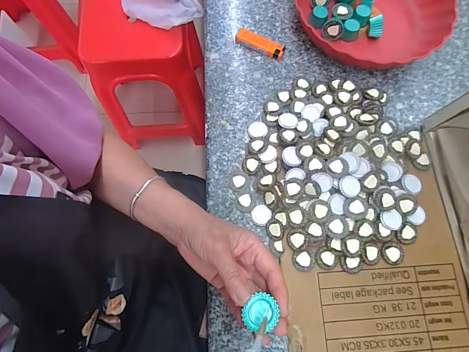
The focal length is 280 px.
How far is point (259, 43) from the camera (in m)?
0.440
